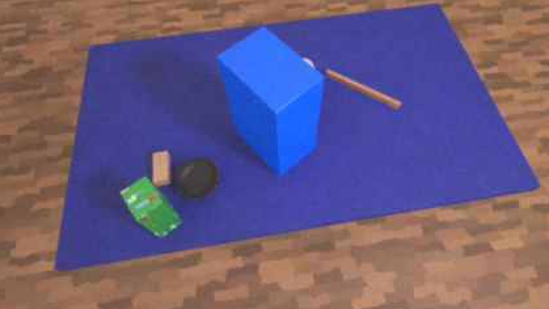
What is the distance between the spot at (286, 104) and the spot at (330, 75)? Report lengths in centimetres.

34.3 centimeters

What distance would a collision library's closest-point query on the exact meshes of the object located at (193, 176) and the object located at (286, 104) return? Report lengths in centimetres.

8.1 centimeters

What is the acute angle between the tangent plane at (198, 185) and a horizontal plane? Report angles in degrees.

0°

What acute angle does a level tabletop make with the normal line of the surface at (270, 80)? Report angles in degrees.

90°

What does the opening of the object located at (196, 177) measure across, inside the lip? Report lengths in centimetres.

8.4 centimeters

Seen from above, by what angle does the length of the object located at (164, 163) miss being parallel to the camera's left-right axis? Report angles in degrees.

80°

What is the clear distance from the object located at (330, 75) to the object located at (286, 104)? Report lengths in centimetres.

15.2 centimeters

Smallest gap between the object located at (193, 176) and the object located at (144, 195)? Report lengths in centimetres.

2.5 centimeters

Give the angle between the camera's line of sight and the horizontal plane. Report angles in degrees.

64°

